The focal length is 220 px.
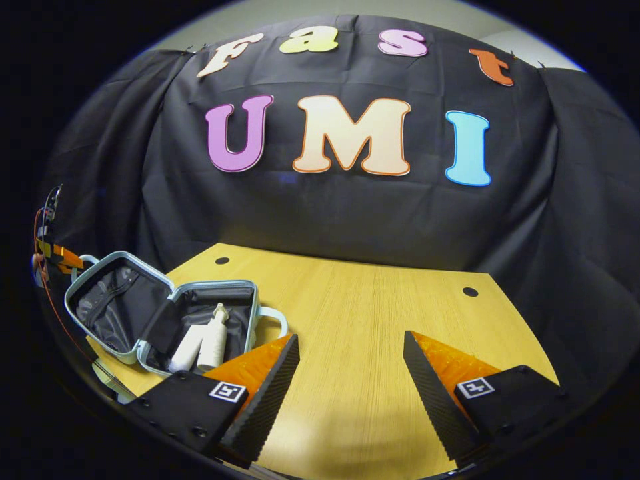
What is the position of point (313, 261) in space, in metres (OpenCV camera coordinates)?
(-0.026, 0.086, 0.763)

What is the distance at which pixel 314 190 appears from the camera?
0.671 metres

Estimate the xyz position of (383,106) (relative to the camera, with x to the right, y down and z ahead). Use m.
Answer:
(0.182, -0.490, 0.529)

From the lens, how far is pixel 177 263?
0.879 metres

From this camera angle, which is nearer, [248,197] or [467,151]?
[467,151]

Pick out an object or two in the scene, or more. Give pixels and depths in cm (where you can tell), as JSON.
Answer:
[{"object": "light blue suitcase", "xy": [253, 308], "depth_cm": 42.7}, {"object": "lid", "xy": [108, 303]}, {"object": "wooden table", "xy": [365, 320], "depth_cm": 47.8}]

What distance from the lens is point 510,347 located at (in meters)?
0.294

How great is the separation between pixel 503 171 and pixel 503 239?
0.295 meters

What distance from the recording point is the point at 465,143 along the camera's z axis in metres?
0.501

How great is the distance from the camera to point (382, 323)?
467 mm

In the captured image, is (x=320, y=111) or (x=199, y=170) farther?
(x=199, y=170)

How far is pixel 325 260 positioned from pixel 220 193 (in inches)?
19.63

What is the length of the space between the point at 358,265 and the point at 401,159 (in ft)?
1.423

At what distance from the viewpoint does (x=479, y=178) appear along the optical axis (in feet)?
1.729

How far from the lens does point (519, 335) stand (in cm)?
31.6

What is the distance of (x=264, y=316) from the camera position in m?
0.484

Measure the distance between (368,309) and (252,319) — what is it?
296 millimetres

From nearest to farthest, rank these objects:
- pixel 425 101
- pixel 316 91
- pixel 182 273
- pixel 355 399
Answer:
1. pixel 355 399
2. pixel 425 101
3. pixel 316 91
4. pixel 182 273
